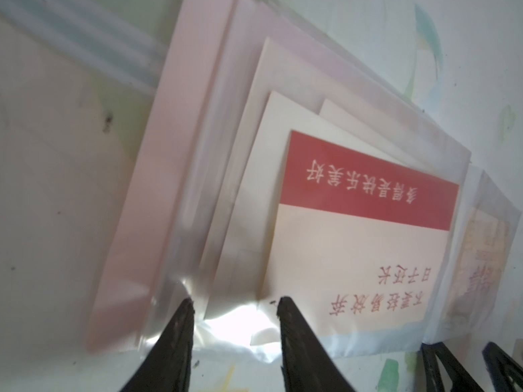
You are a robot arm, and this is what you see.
Operator: For alignment with the photo album at (147, 199), is a rightward move of the end effector required?
A) Yes
B) No
Robot: B) No
Operator: Along the gripper's pointing direction, how far is the fingertip plane from the photo album at (147, 199)? No need to be exact.
Robot: 1 cm.
